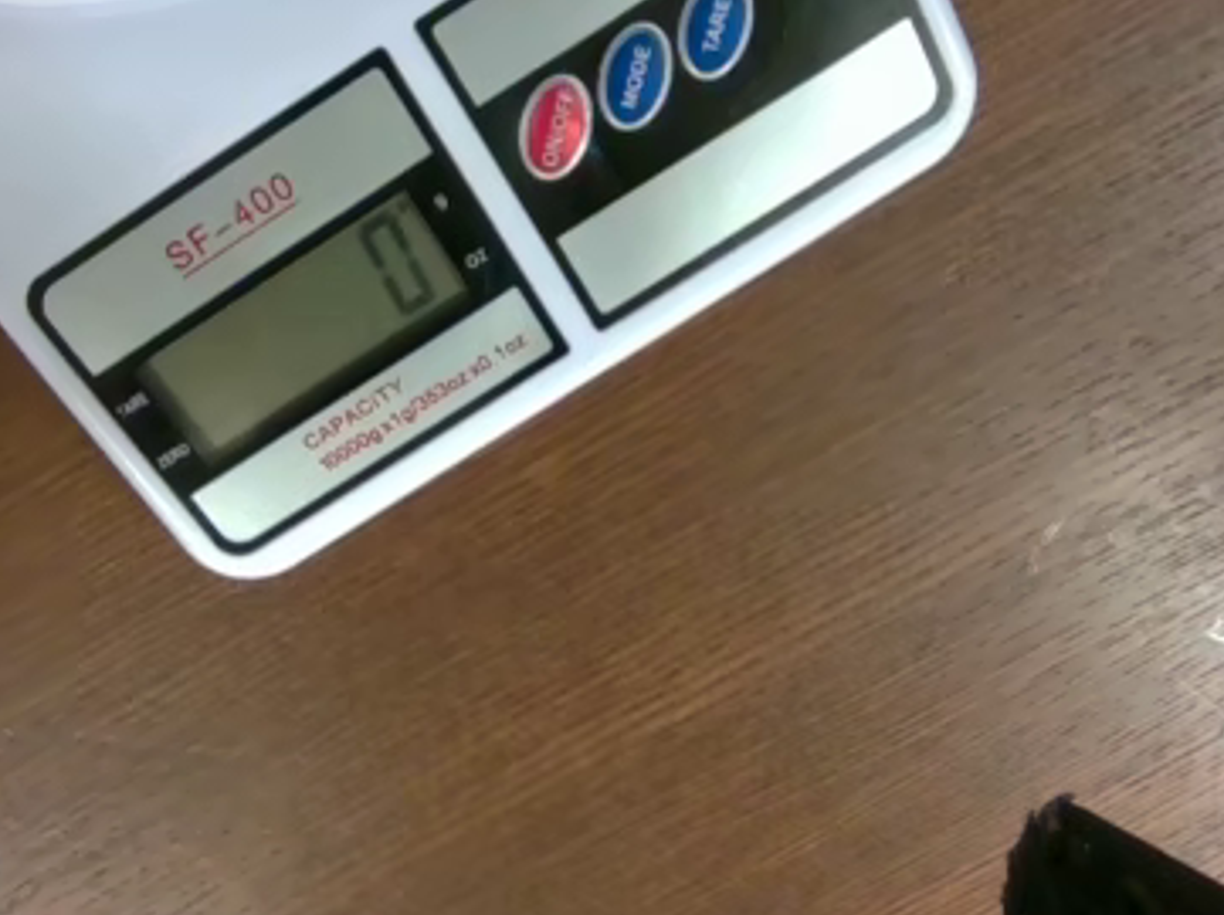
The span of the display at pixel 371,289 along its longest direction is five centimetres.
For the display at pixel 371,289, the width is two centimetres.
